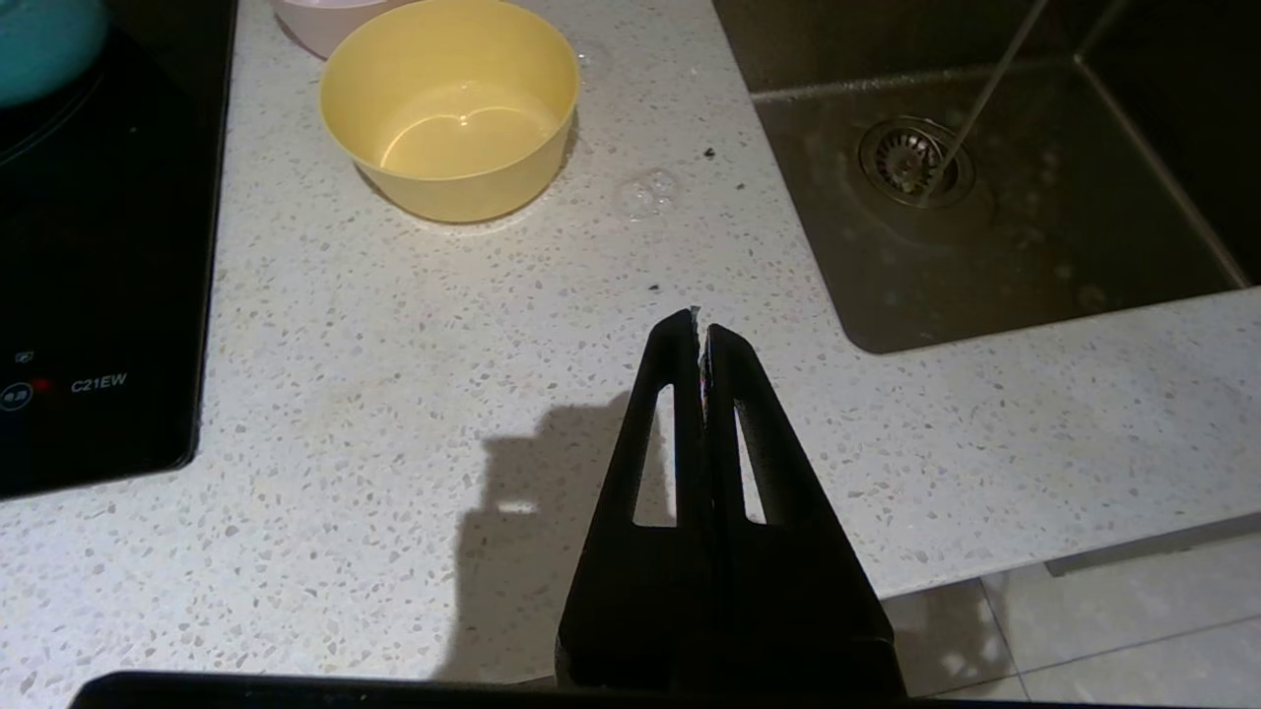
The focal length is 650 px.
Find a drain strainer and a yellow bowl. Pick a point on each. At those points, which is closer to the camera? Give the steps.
Drain strainer: pixel (903, 146), depth ≈ 65.6 cm
Yellow bowl: pixel (448, 85), depth ≈ 36.6 cm
Compare the depths: 36.6 < 65.6
Closer: yellow bowl
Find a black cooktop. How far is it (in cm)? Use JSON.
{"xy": [111, 149], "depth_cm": 33.4}
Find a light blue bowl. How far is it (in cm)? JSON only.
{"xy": [54, 31], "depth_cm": 33.1}
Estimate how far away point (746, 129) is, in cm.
36.2
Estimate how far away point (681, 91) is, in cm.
37.4
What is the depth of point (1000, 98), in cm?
68.6
